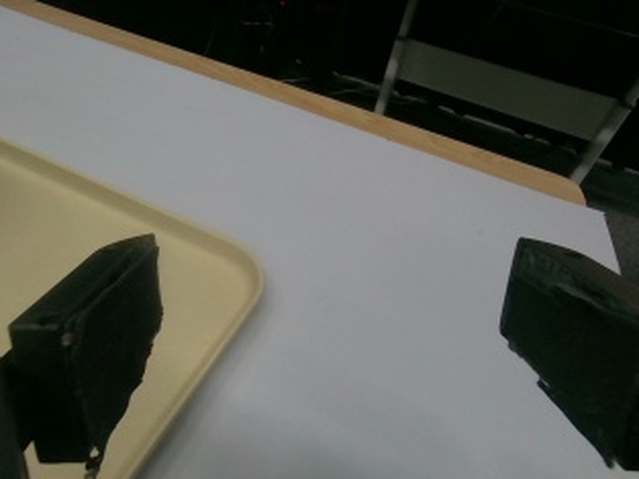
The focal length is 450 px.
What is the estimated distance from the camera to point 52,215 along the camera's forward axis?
0.264 metres

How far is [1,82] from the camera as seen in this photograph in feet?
1.253

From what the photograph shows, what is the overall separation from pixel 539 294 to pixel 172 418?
6.13 inches

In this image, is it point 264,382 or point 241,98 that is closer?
point 264,382

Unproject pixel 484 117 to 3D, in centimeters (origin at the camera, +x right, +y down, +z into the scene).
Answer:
(74.2, -55.3, 205.7)

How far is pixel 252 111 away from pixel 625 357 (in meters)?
0.406

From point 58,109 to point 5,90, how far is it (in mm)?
59

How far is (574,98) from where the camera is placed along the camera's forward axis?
149.3cm

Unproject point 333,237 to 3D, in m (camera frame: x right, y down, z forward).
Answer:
(0.009, -0.001, 0.307)

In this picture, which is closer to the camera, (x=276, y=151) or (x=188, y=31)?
(x=276, y=151)

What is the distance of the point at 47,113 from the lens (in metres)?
0.358

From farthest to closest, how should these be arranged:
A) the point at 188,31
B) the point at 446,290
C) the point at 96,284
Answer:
the point at 188,31, the point at 446,290, the point at 96,284

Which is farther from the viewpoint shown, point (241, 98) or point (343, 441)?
point (241, 98)

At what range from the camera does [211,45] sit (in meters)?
1.504

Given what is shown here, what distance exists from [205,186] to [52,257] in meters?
0.118

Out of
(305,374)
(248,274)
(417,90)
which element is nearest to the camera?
(305,374)

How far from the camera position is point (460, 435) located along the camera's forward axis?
0.214 meters

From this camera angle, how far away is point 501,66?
1517 millimetres

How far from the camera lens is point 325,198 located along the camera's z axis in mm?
341

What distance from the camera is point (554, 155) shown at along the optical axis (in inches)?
76.61

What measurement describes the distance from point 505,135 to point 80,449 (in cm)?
219.0

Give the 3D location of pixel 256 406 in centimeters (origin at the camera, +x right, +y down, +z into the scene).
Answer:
(-2.9, 7.7, 20.3)

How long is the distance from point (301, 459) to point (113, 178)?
230mm
